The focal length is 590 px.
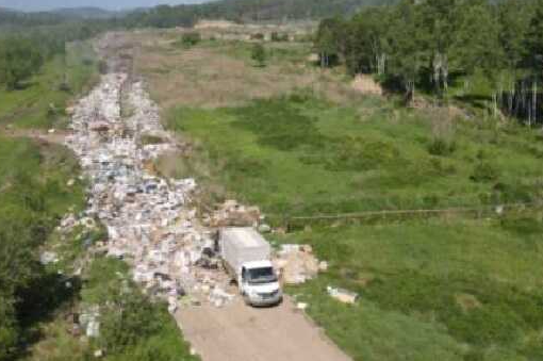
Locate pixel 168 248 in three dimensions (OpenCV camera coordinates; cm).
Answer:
(-490, 325, 2776)

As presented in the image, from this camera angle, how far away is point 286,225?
103 feet

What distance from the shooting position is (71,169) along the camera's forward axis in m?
41.5

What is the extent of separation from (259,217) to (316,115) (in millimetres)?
30768

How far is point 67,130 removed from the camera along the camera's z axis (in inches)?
2235

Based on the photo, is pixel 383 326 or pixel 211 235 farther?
pixel 211 235

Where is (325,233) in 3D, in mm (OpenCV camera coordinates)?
(2785, 2769, 30628)

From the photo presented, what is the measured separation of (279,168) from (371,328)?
21689mm

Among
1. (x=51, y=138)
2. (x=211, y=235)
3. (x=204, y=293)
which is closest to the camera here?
(x=204, y=293)

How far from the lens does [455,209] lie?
33109mm

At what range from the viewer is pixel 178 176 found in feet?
132

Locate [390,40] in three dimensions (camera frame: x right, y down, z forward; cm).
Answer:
(1372, -1614, 6936)

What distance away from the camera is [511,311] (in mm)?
22977

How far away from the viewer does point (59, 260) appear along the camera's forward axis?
27.0m

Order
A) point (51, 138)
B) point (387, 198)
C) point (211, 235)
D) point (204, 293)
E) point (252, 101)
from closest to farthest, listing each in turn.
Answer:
point (204, 293) → point (211, 235) → point (387, 198) → point (51, 138) → point (252, 101)

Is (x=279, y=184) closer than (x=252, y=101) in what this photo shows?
Yes

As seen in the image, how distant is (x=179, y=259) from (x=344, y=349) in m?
9.65

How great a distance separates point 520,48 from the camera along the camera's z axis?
54.4 metres

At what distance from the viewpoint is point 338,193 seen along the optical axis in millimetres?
36099

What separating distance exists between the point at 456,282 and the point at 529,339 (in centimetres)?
455

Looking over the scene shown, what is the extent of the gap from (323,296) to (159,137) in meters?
31.4

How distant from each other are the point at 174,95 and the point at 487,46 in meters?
37.3

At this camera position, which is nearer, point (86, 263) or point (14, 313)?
point (14, 313)
